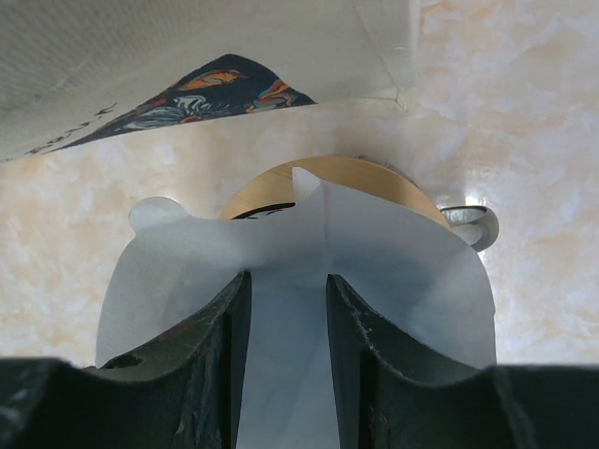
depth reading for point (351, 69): 6.9 in
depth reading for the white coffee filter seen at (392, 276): 5.8 in
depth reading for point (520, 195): 10.1 in
